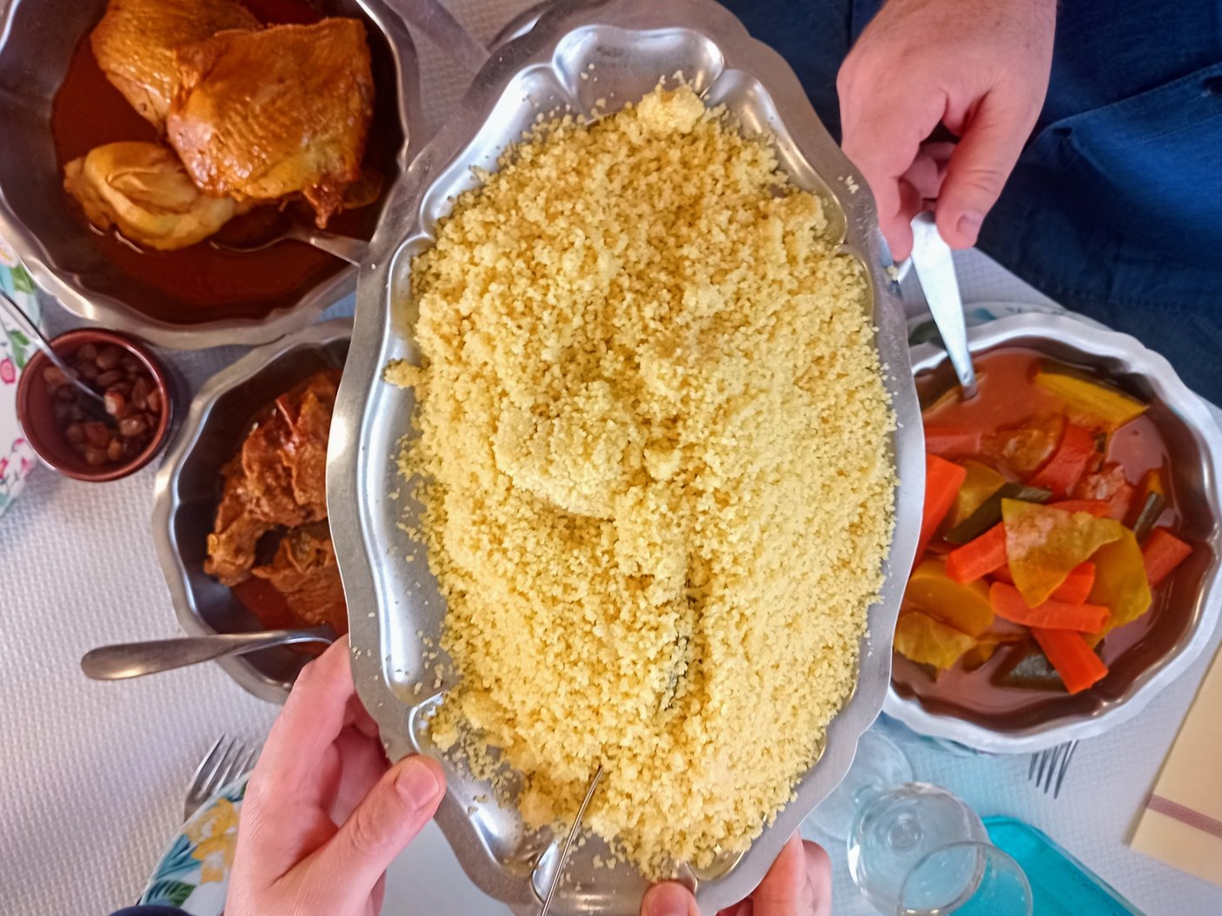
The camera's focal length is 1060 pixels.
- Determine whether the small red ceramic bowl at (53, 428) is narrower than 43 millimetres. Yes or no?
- no
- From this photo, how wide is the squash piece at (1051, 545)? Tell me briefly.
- About 66 millimetres across.
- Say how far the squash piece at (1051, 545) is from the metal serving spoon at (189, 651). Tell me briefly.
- approx 485 millimetres
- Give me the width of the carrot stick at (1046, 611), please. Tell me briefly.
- Approximately 17 millimetres.
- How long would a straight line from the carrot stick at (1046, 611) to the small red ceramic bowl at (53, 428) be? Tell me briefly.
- I'd say 566 millimetres.
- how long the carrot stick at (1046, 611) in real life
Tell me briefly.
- It's 70 millimetres long.
